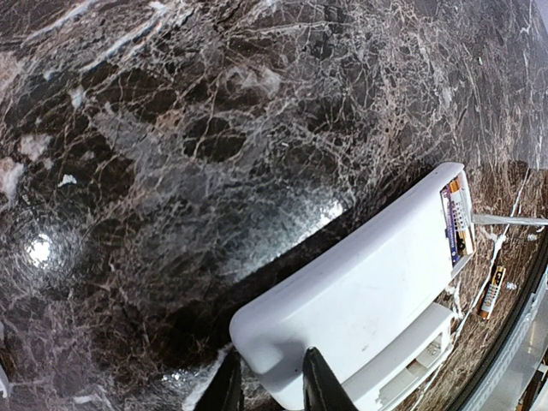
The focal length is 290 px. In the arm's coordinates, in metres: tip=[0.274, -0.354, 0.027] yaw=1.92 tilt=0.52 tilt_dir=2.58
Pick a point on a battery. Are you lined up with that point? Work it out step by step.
Battery: pixel (495, 284)
Where the gripper would land: (273, 362)
Error right in the image: about 0.195 m
Error up in the image: about -0.021 m (measured parallel to the ground, though from here the point appears above the landing spot)
Image right, in the arm's axes = (cos(yaw), sin(yaw)) = (cos(1.92), sin(1.92)) = (-0.342, 0.940)
Image up, in the arm's axes = (-sin(yaw), cos(yaw)) = (-0.940, -0.342)
Move = error right * image right + error up * image up = 0.195 * (-0.342, 0.940) + (-0.021) * (-0.940, -0.342) = (-0.047, 0.190) m
Goal = tip + move = (0.274, -0.354) + (-0.047, 0.190) = (0.227, -0.164) m
Length of the move = sqrt((-0.047)^2 + 0.190^2) = 0.196 m
Lined up (within 0.02 m)? 0.196 >= 0.02, so no
